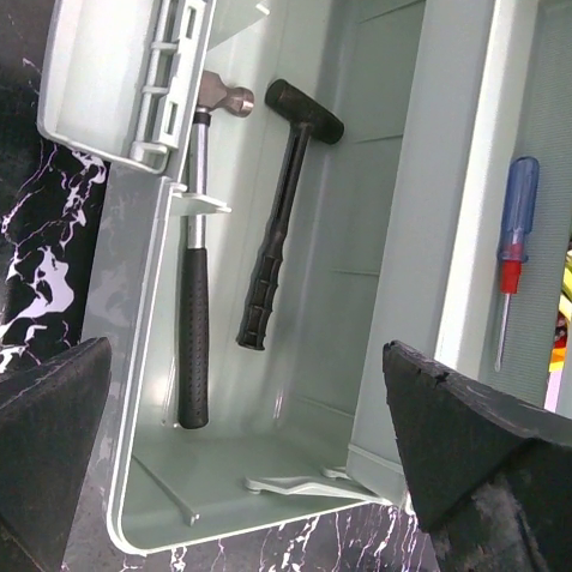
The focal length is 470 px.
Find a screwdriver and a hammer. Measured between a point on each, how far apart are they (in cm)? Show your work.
Screwdriver: pixel (524, 170), depth ≈ 35.6 cm
Hammer: pixel (311, 121), depth ≈ 36.7 cm
Gap across the image ≈ 16.8 cm
Depth gap = 36.7 − 35.6 = 1.1 cm
Straight-line distance = √(gap across the image² + depth gap²) = √(16.8² + 1.1²) = 16.8 cm
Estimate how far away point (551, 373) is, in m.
0.34
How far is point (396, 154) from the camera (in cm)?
35.7
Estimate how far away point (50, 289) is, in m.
0.28
